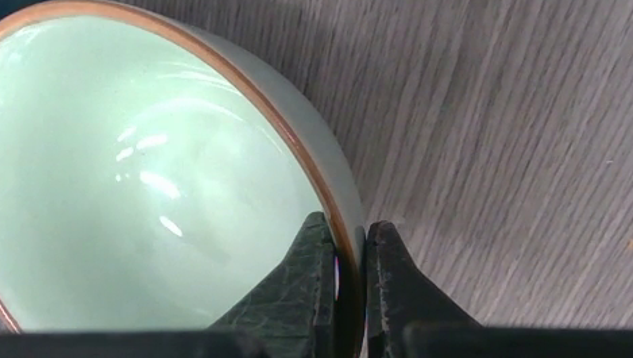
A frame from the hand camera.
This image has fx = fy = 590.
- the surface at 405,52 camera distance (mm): 166
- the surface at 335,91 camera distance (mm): 181
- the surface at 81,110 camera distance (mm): 170
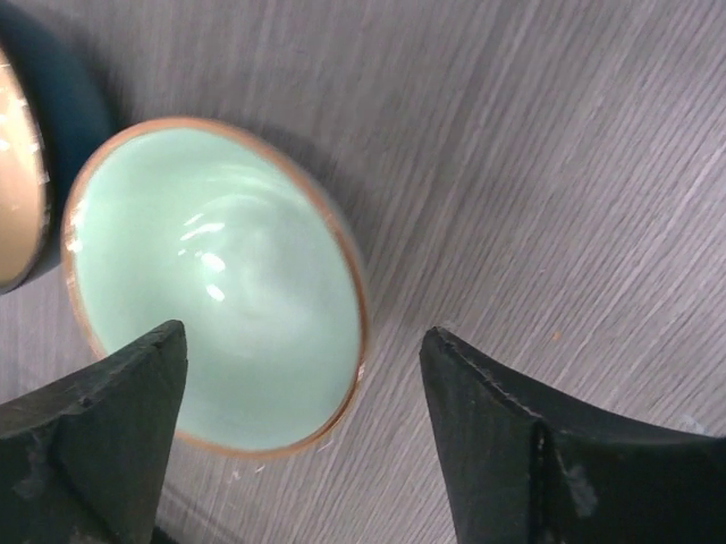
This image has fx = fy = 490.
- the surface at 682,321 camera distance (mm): 174
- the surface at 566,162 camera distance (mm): 170
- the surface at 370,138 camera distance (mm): 187
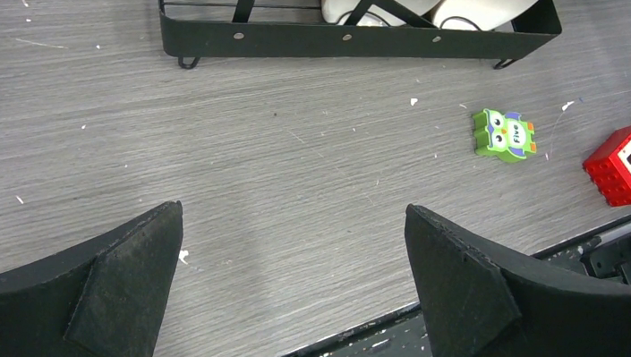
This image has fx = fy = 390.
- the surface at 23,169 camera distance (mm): 275
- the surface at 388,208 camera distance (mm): 375
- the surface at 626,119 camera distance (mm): 535
